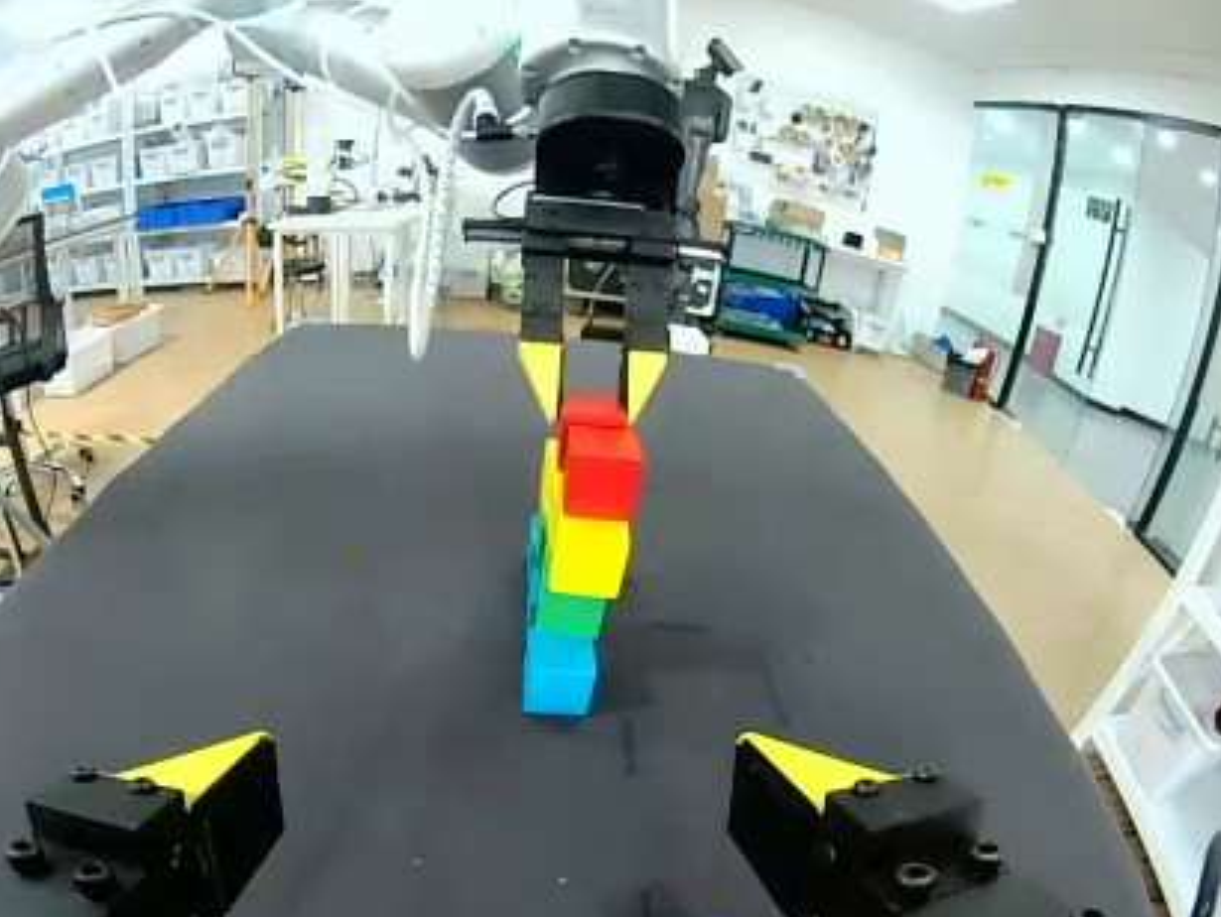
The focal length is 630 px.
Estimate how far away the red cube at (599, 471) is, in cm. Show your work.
True size ≈ 3.2 cm
Opposite edges: (564, 471), (641, 471)
Size in pixels = 641 − 564 = 77 px
Depth = focal length × true size / size in pixels = 630 × 3.2 / 77 = 26.2 cm
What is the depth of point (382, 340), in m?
0.72
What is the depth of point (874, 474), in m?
0.55
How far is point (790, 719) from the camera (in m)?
0.29
